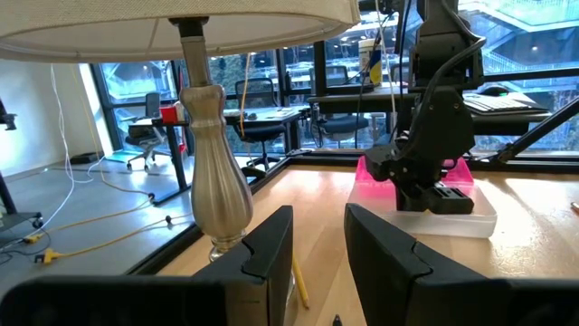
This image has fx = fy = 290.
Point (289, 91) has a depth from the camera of 3.3 m.
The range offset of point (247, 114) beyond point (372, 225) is 2.0 m.
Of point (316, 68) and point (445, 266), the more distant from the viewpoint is point (316, 68).
